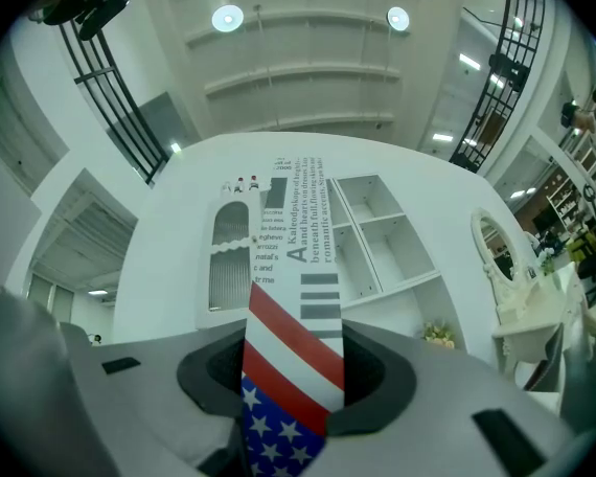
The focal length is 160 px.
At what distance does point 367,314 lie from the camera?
69.7 centimetres

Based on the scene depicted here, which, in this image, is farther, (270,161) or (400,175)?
(270,161)

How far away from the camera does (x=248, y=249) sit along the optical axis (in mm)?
635

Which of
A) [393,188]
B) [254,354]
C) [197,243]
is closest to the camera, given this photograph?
[254,354]

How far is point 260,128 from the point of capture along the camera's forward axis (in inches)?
167.14

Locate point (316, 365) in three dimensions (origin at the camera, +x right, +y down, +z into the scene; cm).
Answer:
(0.9, 6.4, 6.8)

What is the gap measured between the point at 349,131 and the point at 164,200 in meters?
5.64

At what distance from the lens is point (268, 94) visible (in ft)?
11.29

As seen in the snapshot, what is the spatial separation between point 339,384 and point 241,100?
535.1cm

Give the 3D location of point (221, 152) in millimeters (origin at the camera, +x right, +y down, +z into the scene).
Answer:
(-940, -1056, 1700)

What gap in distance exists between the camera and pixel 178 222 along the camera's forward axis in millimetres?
1117

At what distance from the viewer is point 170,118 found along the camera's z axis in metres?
2.51

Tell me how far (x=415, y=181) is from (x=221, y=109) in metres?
5.01

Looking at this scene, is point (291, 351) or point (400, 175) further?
point (400, 175)

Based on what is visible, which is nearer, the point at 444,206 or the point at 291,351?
the point at 291,351

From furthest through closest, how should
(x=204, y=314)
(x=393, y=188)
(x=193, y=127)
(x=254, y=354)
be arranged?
(x=193, y=127)
(x=393, y=188)
(x=204, y=314)
(x=254, y=354)

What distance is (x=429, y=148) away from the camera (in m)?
4.07

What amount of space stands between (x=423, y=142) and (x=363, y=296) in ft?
19.74

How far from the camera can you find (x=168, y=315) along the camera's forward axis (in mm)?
729

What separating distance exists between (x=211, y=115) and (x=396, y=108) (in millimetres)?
5862

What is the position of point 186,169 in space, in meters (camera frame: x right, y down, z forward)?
(-1.335, -0.821, 1.598)

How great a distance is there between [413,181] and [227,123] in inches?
197.07

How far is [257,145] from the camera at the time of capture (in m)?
1.66
